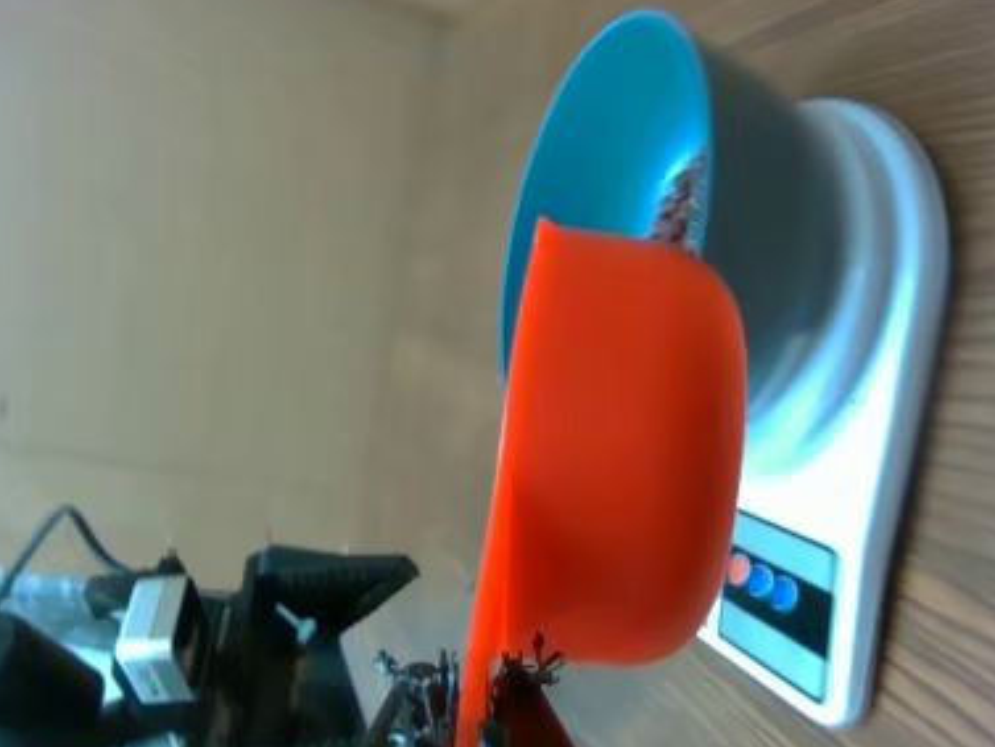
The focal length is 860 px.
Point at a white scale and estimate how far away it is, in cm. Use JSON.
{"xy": [793, 624], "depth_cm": 30.5}
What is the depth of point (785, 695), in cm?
30.9
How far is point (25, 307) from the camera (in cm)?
94.7
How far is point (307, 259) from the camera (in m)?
1.04
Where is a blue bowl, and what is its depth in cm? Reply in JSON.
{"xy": [663, 101], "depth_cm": 34.9}
